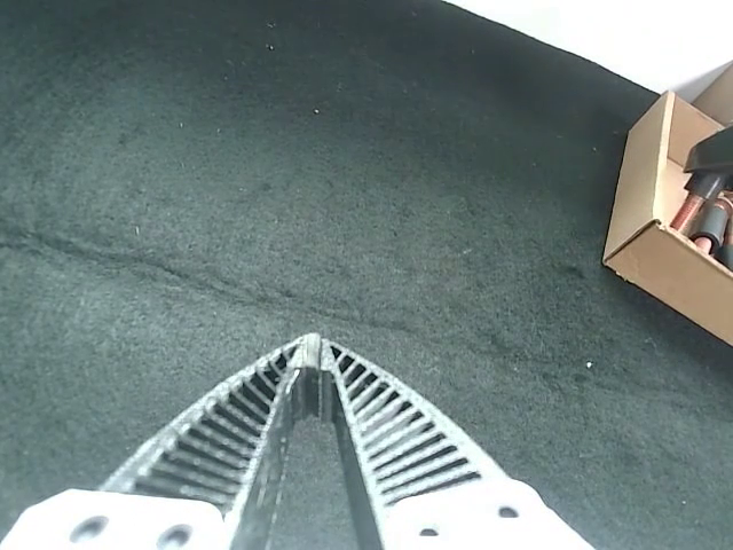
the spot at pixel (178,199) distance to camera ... 8 inches
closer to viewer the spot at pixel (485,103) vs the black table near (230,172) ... the black table near (230,172)
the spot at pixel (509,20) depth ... 16 inches
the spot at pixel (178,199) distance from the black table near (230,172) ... 1 inch
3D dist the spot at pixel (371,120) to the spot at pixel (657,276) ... 7 inches
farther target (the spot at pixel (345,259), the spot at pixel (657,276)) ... the spot at pixel (657,276)
